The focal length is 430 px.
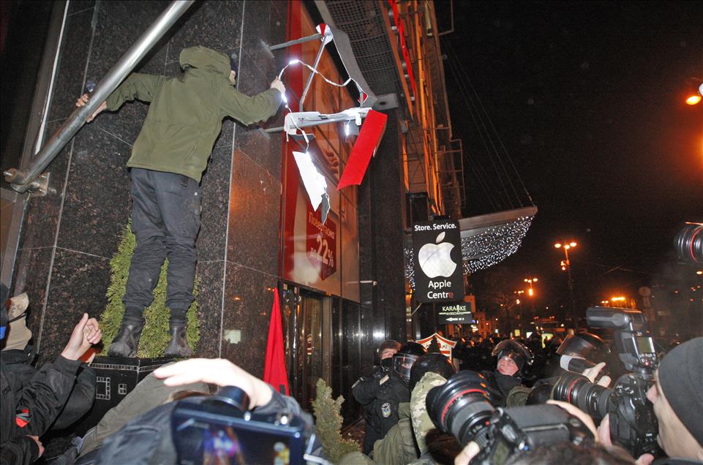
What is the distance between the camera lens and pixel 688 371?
5.23 ft

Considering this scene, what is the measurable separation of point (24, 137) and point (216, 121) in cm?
174

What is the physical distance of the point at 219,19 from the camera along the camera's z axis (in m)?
4.98

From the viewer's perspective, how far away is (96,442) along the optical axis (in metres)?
1.95

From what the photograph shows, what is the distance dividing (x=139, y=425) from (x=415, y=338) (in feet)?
41.5

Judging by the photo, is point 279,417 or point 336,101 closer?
point 279,417

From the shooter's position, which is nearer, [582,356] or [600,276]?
[582,356]

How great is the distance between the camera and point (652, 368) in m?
2.34

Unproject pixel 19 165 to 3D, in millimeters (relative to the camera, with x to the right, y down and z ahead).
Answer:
(-2896, -584, 3738)

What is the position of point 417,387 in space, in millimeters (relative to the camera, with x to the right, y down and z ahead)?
(434, 1019, 2824)

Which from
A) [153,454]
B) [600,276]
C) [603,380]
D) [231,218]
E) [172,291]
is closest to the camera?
[153,454]

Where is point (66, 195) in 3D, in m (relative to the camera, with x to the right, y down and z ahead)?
(-2.30, -0.30, 3.46)

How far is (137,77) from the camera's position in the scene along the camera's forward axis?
3631 millimetres

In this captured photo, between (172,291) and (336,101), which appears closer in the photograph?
(172,291)

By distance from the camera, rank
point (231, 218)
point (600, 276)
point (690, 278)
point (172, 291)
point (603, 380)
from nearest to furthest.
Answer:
1. point (603, 380)
2. point (172, 291)
3. point (231, 218)
4. point (690, 278)
5. point (600, 276)

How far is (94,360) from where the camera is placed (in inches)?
126

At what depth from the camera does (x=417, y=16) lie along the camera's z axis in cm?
1800

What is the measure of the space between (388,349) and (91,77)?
4.53 meters

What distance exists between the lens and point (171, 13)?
236 cm

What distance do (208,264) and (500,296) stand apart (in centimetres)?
3780

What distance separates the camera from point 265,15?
18.3 ft

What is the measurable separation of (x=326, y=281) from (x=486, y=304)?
124 feet

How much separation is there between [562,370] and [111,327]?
11.9 feet
